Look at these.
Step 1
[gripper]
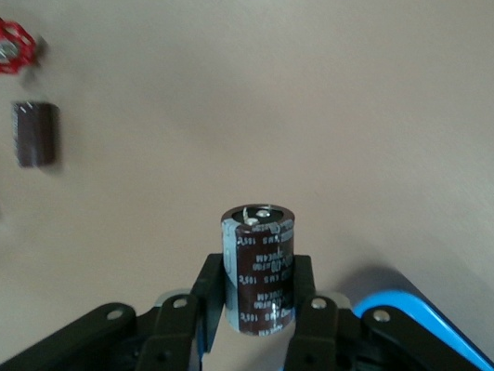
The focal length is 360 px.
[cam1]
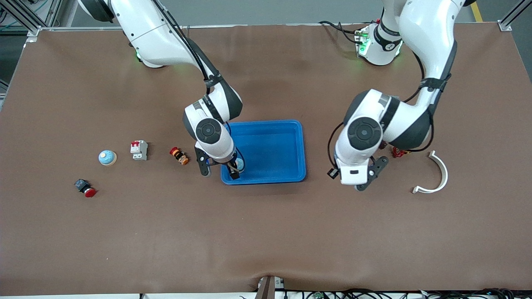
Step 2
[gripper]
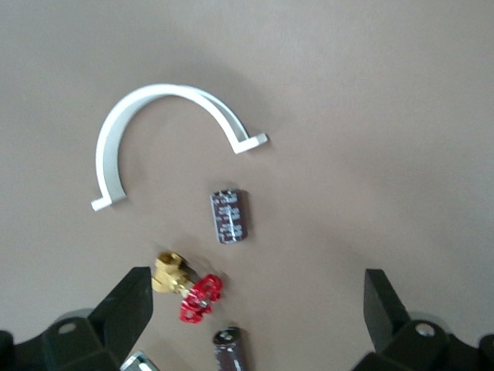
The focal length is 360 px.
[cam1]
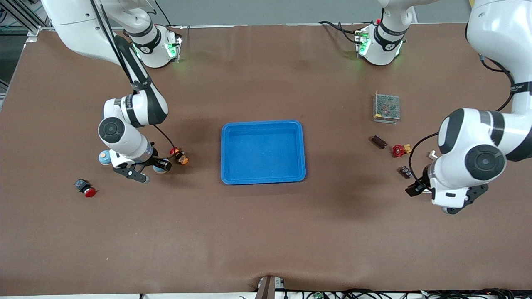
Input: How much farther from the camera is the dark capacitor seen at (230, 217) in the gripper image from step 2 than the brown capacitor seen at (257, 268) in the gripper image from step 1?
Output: 19.5 cm
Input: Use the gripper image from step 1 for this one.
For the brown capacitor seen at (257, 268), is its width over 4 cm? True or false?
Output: False
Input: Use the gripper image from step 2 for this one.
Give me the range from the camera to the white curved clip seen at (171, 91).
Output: 34.0 cm
